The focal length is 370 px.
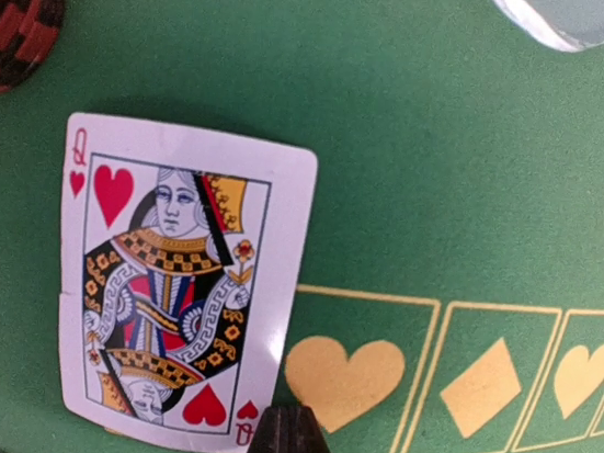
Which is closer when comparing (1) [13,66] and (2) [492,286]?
(1) [13,66]

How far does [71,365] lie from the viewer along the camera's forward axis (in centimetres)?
8.5

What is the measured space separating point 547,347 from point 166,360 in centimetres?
11.1

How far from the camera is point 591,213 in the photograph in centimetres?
9.1

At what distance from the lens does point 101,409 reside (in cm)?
8.7

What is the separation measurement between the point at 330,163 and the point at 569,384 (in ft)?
0.37

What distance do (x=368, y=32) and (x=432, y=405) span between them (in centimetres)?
10.1

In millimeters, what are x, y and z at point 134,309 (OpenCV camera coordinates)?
(-40, 20, 81)

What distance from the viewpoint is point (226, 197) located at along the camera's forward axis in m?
0.08

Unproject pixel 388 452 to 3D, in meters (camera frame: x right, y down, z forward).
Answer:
(0.027, 0.068, 0.097)

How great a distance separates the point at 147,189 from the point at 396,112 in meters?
0.06

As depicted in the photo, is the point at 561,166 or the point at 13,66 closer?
the point at 13,66

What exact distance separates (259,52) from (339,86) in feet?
0.07

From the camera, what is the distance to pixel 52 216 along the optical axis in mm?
81

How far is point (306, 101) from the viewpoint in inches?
3.22

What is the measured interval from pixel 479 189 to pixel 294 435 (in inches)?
2.93

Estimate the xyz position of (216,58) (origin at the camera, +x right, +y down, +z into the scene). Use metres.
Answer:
(-0.019, -0.039, 0.079)

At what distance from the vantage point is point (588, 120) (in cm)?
8.7

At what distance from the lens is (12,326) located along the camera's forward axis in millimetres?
83

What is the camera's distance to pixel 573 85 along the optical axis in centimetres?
8.5
